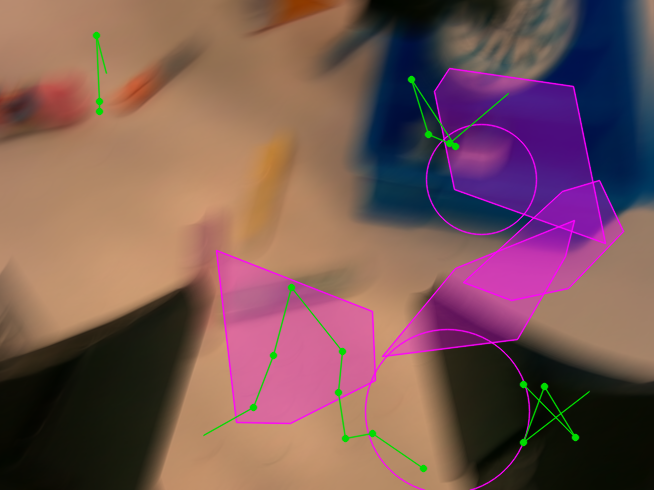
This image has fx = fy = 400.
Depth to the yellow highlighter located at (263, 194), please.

About 36.2 centimetres

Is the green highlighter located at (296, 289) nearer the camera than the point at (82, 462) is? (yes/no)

No

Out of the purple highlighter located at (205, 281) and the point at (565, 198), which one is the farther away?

The purple highlighter located at (205, 281)

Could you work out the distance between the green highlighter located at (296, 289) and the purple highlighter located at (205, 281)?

About 7.8 centimetres

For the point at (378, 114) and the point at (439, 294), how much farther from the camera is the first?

About 16.9 centimetres

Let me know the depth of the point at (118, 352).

About 9.2 centimetres

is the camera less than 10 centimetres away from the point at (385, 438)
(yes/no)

No

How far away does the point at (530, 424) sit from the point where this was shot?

About 7.1 centimetres

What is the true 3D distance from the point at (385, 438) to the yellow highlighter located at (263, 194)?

About 22.5 centimetres

